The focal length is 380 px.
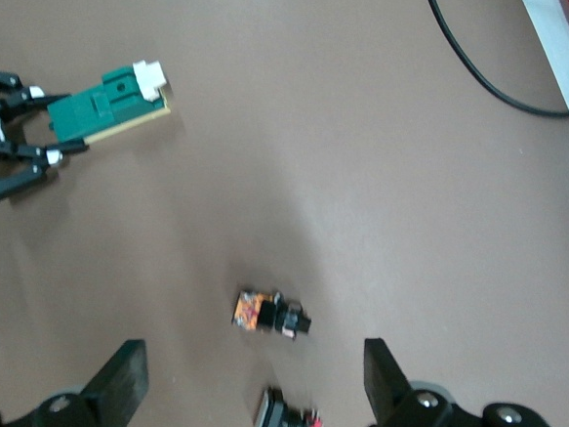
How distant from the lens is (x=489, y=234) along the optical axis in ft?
1.296

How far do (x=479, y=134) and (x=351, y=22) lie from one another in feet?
0.600

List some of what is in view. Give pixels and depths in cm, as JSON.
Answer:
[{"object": "load switch", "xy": [110, 101], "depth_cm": 37.7}]

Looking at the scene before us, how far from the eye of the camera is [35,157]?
38.4 cm

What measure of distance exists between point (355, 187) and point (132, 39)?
303mm

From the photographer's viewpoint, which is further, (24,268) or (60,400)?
(24,268)

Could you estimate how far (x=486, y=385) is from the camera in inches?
15.25

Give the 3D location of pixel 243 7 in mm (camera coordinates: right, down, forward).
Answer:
(-46, -231, 421)

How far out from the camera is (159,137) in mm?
418

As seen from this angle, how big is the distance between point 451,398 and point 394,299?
0.116 metres

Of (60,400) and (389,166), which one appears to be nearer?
(60,400)

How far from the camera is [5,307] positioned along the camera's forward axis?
41.7cm

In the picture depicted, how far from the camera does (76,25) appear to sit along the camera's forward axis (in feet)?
1.411

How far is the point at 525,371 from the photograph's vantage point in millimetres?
386

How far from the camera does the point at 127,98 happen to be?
378 mm

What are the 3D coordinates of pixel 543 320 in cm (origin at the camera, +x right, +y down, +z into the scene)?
(26.6, 10.9, 38.8)

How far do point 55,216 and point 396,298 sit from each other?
387 millimetres
